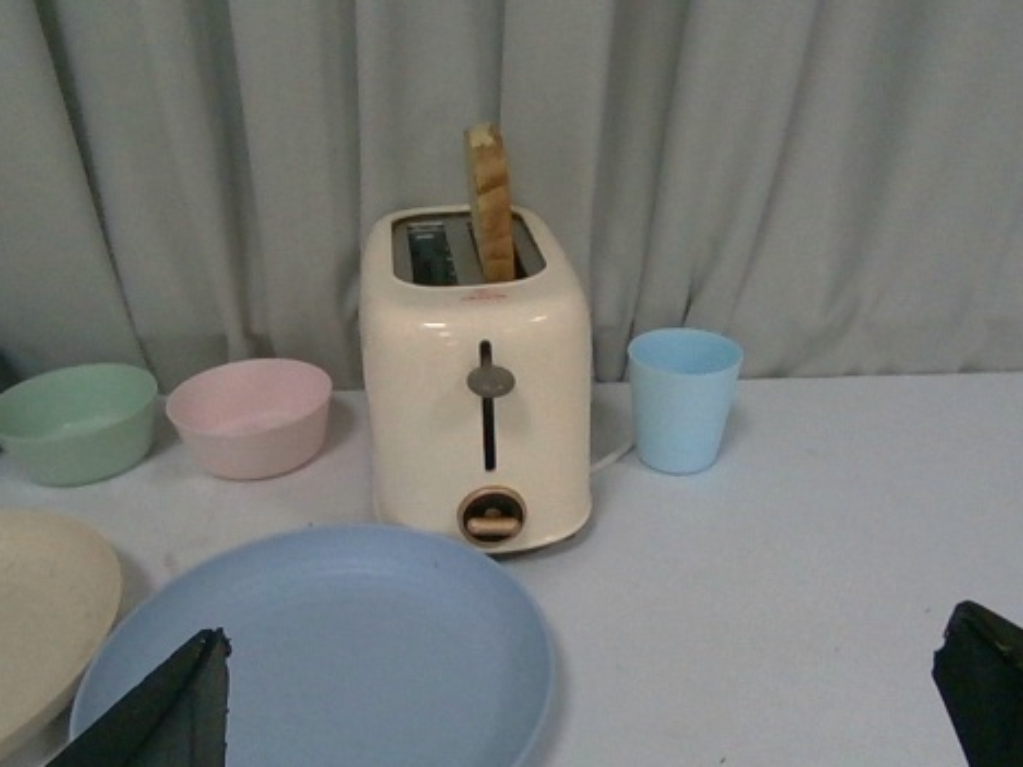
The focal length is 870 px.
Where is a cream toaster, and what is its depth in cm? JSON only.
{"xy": [479, 368], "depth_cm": 45.1}
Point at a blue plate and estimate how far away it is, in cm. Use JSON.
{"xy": [392, 663], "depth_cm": 45.4}
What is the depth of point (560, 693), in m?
0.438
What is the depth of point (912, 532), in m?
0.550
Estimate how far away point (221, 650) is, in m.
0.100
